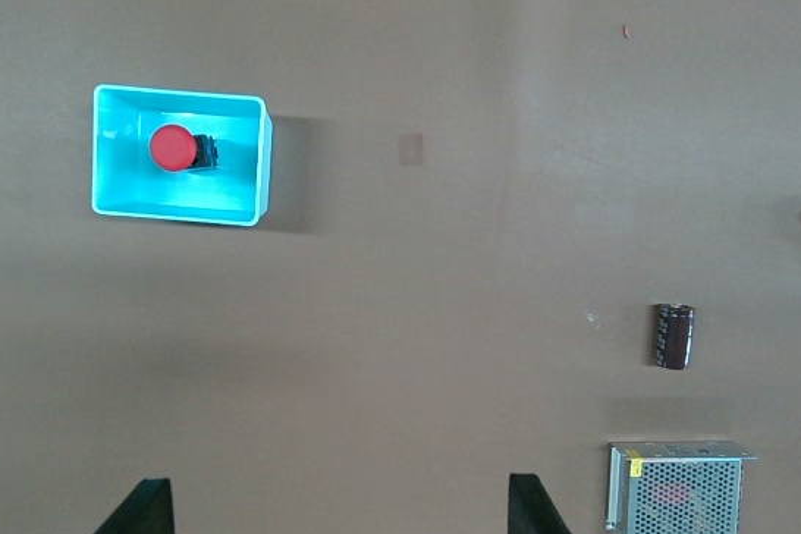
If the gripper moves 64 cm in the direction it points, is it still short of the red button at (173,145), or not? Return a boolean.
False

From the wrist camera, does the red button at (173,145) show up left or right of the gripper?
Left.

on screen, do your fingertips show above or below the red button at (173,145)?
Below.

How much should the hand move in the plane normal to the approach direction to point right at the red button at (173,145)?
Left: 16.0 cm; up: 14.1 cm.

